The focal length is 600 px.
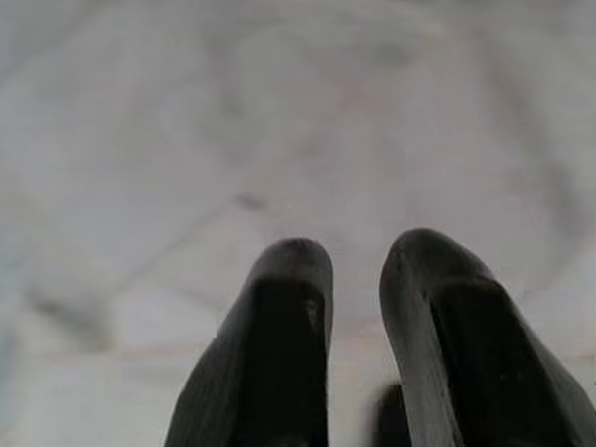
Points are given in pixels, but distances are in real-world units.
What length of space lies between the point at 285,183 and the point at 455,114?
0.241m

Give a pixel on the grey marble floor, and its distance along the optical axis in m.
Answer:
(62, 86), 0.805 m

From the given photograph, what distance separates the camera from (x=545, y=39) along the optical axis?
0.793m

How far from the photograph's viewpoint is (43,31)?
2.690 feet

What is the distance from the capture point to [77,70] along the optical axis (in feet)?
2.651

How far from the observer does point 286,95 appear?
795 millimetres

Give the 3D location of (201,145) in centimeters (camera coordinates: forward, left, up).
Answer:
(78.8, 12.6, 10.2)

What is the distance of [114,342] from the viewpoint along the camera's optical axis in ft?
2.419

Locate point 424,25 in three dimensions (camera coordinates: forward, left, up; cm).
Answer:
(80.3, -17.1, 26.7)

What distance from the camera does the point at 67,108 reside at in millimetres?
800

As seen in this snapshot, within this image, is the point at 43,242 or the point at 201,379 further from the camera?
the point at 43,242

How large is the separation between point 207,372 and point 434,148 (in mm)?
741

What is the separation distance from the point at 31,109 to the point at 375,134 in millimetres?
456

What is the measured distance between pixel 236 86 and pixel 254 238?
206mm

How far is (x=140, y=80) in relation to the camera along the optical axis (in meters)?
0.803

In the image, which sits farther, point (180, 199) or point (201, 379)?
point (180, 199)

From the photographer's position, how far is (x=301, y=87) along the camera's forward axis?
0.796m
